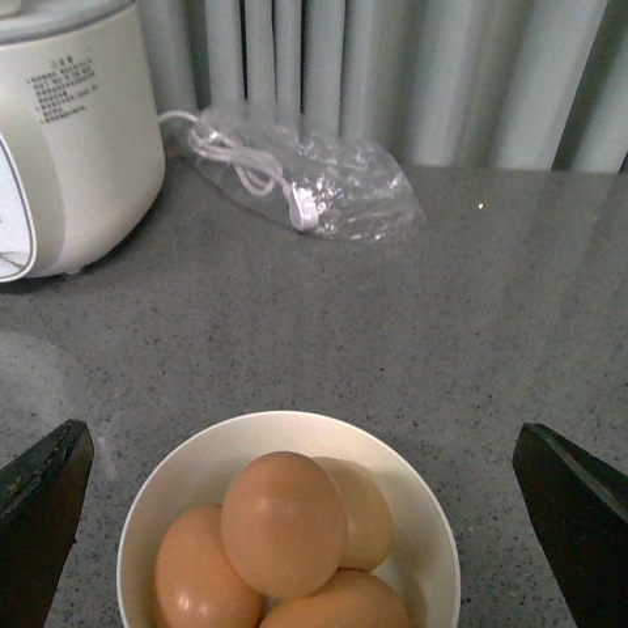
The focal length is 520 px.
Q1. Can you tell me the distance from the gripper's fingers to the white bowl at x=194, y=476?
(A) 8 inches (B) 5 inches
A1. B

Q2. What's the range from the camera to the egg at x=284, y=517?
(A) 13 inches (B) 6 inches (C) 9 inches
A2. B

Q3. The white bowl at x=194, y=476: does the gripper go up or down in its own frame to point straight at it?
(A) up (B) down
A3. B

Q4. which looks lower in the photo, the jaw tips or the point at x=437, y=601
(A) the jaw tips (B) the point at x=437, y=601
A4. B

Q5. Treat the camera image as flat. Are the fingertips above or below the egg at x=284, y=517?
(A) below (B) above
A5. B

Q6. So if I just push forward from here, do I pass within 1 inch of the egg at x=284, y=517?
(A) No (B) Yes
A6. A

